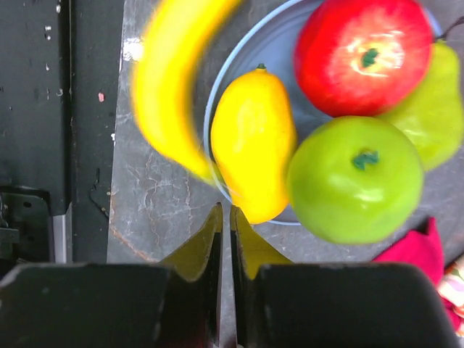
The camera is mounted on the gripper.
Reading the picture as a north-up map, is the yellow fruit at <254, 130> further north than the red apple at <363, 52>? no
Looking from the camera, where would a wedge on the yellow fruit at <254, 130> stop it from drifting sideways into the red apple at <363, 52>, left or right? right
